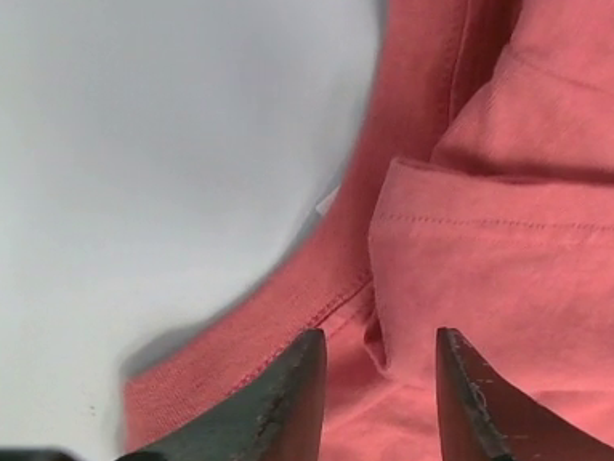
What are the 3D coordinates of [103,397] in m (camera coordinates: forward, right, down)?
(0.181, -0.057, 0.047)

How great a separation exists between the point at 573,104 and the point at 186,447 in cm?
12.2

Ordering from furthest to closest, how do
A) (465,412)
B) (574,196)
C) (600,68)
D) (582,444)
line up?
1. (574,196)
2. (600,68)
3. (465,412)
4. (582,444)

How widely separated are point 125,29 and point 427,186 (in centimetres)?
8.0

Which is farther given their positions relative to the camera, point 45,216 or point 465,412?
point 45,216

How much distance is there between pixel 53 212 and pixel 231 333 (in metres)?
0.055

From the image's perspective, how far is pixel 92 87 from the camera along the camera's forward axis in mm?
151

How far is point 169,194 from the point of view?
0.162 metres

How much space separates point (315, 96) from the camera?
0.159m

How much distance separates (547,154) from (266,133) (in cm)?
7.3

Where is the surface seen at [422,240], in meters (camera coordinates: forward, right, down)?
(0.168, 0.031, 0.003)

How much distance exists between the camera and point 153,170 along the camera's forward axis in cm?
16.0

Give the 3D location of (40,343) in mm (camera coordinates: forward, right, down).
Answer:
(172, -69, 30)

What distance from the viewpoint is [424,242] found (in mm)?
168

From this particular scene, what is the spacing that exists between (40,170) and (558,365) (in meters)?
0.159

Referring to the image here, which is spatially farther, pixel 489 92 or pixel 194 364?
pixel 194 364

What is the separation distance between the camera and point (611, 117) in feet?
0.515

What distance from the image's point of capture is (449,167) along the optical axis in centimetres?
16.2

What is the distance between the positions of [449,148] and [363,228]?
31mm

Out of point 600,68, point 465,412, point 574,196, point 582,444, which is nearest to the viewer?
point 582,444

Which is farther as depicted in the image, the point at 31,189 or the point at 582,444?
the point at 31,189

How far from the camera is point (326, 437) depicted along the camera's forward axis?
7.55 inches

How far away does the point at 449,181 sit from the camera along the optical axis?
0.533 ft
